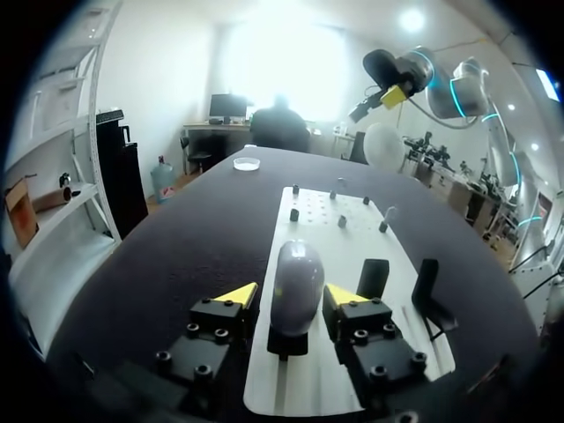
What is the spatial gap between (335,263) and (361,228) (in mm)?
82

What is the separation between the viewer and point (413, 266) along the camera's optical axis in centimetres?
17.5

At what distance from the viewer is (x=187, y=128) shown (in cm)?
189.2

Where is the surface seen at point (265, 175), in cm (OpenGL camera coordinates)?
(-5.1, 8.1, -37.2)

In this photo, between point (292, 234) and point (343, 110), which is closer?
point (292, 234)

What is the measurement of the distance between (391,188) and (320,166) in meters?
0.202

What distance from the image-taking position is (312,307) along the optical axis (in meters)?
0.079

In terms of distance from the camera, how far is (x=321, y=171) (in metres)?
0.452

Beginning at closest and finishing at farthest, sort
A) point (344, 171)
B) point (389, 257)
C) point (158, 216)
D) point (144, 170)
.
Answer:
point (389, 257), point (158, 216), point (344, 171), point (144, 170)

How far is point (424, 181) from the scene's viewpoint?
5.519 ft

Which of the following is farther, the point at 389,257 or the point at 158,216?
the point at 158,216

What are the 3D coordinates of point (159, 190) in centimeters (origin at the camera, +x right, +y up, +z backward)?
(-132.8, 25.1, -152.5)

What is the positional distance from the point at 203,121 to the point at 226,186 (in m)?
2.686

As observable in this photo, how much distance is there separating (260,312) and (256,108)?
9.443 ft

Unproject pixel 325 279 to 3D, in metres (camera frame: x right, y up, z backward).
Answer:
(0.030, -0.054, -0.148)

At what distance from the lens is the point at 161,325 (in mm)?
90

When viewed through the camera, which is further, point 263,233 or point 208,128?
point 208,128

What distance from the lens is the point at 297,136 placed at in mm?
1594

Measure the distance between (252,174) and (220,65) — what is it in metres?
3.022

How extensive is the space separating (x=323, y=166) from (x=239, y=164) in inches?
9.14

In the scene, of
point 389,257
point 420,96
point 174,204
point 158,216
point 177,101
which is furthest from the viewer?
point 420,96

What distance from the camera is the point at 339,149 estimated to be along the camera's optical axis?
8.146 feet

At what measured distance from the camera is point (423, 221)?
0.935 feet
